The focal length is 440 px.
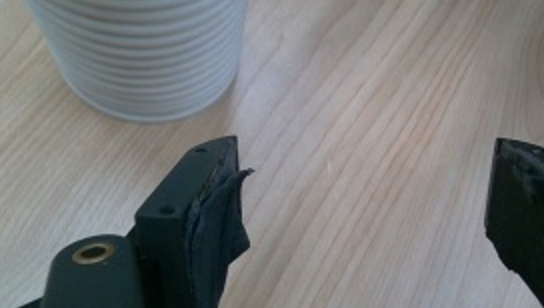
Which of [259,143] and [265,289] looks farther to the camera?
[259,143]

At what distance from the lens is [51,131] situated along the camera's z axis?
169 mm

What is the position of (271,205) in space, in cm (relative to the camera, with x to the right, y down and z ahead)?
(0.0, 2.0, 16.9)

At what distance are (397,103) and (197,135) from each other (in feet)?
0.298

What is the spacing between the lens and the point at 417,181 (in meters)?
0.182

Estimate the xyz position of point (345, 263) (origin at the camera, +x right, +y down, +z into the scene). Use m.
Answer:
(0.028, 0.042, 0.164)

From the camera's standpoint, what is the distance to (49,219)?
0.514ft

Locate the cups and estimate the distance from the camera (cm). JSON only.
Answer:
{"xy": [147, 13], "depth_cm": 12.1}

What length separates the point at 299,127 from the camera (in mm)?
184

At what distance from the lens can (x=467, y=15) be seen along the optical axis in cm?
22.6

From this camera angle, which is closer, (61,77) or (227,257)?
(227,257)

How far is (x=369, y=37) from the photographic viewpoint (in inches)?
8.24

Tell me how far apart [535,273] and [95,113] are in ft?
0.513

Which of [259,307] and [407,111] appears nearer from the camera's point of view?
[259,307]

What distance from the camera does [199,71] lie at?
0.511 feet

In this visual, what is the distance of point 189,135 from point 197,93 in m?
0.018

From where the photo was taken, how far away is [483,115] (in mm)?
201

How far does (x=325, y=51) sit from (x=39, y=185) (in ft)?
0.419
